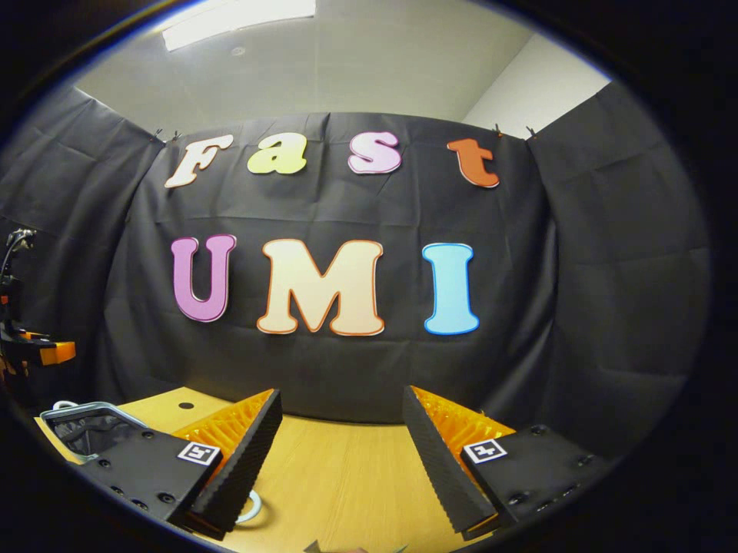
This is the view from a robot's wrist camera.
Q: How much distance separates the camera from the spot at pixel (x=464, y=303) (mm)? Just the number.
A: 735
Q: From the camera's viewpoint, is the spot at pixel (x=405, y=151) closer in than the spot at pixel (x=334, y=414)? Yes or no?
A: No
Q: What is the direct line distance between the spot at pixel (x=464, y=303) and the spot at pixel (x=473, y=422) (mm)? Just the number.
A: 685
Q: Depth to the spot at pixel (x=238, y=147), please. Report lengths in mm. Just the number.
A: 820
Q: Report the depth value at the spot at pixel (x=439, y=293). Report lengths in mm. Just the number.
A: 742
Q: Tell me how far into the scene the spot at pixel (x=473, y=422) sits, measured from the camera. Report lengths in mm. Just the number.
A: 96
